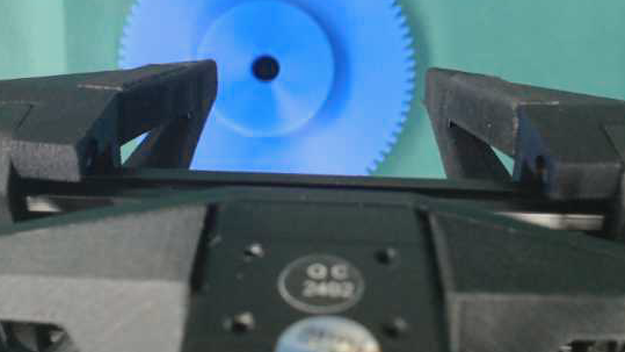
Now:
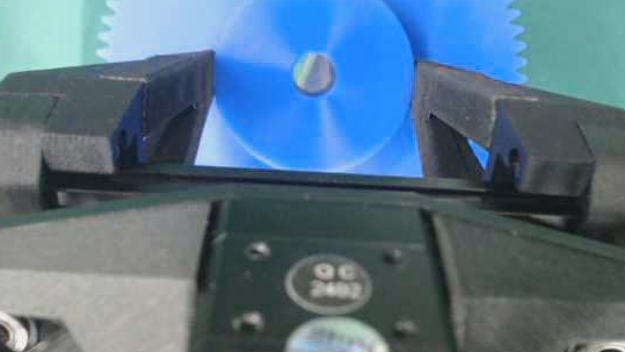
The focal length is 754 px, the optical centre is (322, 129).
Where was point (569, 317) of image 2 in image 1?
moved
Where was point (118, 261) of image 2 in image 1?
moved
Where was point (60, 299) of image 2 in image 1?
moved
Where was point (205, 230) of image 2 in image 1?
on the gripper
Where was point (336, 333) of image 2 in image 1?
moved
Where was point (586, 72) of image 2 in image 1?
out of view
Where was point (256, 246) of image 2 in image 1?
moved
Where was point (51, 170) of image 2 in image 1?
moved
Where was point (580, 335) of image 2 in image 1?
moved
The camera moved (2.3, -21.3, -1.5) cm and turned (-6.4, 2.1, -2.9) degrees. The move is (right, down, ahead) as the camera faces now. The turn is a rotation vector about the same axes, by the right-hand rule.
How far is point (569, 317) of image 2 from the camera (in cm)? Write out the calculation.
Match in image 1: it moved, so can't triangulate
Depth by eye ~ 8.8 cm
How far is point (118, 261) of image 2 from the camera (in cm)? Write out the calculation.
Match in image 1: it moved, so can't triangulate
Depth by eye ~ 8.9 cm
